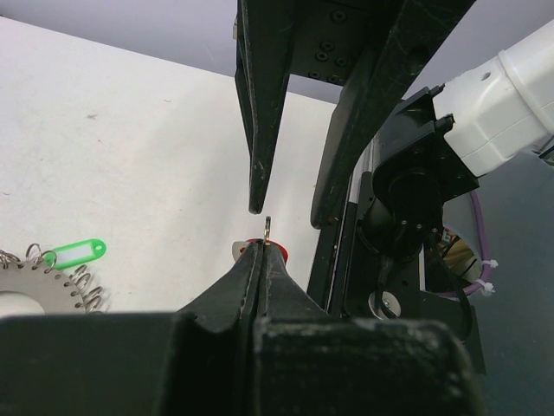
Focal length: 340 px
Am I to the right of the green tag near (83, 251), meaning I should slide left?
Yes
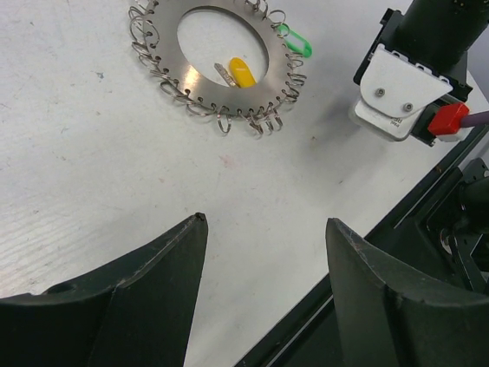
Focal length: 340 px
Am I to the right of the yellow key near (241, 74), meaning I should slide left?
Yes
